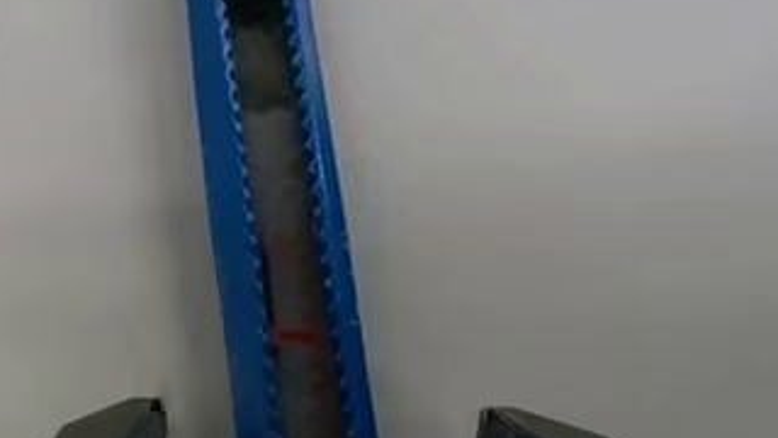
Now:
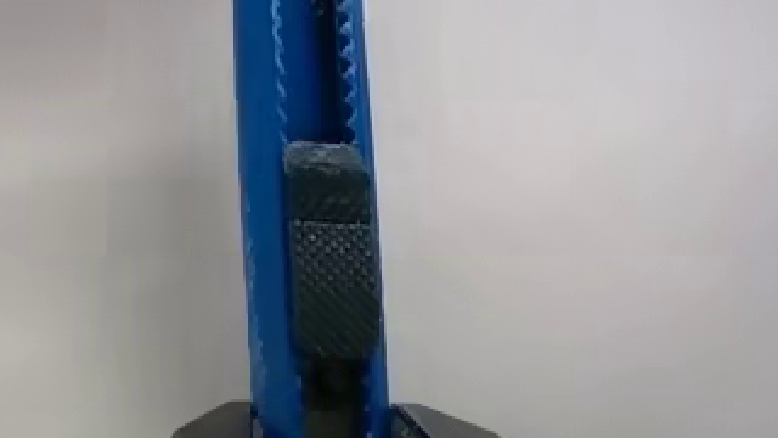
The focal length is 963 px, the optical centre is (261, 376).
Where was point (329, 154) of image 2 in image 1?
moved
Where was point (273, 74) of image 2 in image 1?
moved
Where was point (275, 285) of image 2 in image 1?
moved
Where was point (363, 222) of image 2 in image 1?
moved
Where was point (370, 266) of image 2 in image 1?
moved
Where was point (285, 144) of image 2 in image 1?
moved
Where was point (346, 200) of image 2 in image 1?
moved
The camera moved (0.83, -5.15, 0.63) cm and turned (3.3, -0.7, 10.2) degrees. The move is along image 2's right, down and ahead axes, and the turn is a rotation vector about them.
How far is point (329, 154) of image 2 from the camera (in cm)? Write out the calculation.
In image 1: it moved, so can't triangulate
Depth by eye ≈ 9.2 cm
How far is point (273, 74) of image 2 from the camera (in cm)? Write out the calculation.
In image 1: it moved, so can't triangulate
Depth by eye ≈ 9.4 cm
